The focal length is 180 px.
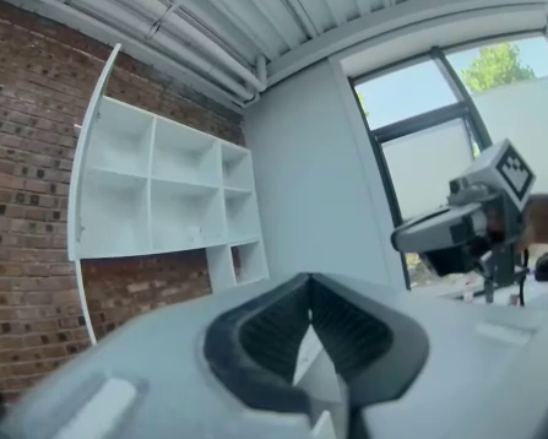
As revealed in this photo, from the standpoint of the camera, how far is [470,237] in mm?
120

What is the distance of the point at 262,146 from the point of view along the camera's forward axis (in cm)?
161.7

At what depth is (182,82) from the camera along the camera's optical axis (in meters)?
1.206

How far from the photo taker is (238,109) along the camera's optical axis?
1.720 m

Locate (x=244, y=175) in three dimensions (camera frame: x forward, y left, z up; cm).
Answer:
(133.9, 22.1, 31.5)

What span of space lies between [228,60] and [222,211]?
1.075 m

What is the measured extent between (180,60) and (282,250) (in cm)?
167.3

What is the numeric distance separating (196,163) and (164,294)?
845 millimetres

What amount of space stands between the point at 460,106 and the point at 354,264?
1552 millimetres

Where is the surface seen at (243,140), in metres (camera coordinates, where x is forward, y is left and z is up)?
(1.754, 0.326, 0.786)

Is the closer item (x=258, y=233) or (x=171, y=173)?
(x=171, y=173)

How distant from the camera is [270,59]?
1.399 meters

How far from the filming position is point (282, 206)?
1.514 m

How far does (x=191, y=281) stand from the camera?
1156mm

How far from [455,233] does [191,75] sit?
1.701 m

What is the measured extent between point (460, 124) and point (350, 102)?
1026 millimetres

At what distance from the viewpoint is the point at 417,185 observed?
1.257m

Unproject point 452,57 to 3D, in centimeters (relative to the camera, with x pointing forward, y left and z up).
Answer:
(81.5, -166.8, 147.4)

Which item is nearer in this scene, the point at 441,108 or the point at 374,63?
the point at 441,108

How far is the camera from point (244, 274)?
4.437 ft

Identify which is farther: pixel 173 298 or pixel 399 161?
pixel 399 161
